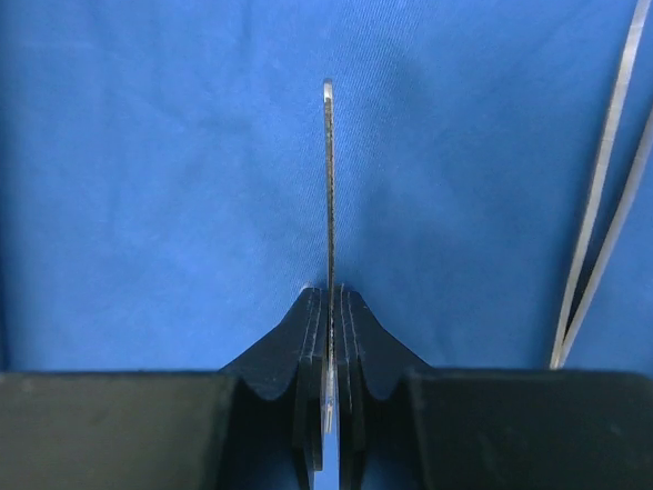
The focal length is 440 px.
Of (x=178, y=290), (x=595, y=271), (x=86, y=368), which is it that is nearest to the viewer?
(x=595, y=271)

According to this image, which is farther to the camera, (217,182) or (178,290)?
(178,290)

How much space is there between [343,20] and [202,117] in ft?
0.17

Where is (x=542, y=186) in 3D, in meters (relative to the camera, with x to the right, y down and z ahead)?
(0.065, -0.018, 0.129)

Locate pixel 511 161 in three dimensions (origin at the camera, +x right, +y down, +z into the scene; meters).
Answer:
(0.055, -0.025, 0.128)

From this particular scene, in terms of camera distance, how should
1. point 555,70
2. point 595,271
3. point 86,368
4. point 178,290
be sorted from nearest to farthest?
point 555,70
point 595,271
point 178,290
point 86,368

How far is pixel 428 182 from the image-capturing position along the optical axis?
0.14 metres

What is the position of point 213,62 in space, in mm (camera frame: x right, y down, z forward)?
(-34, -55, 131)

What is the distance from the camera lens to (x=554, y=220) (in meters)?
0.13

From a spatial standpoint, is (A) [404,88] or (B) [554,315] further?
(B) [554,315]

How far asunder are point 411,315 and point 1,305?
0.554 ft

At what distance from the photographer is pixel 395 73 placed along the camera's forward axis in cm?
12.3

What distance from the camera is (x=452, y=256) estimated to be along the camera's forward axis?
0.14m

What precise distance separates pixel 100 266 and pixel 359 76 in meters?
0.12

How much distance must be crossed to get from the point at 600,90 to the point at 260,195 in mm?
104

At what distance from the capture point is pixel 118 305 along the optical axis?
0.18 metres

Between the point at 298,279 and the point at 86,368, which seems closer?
the point at 298,279

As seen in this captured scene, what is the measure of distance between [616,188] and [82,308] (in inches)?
7.78

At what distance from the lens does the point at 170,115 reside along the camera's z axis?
14.0cm

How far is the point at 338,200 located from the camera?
142 mm

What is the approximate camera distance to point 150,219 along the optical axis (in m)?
0.16

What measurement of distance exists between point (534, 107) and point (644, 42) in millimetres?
29

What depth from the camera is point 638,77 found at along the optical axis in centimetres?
11.3
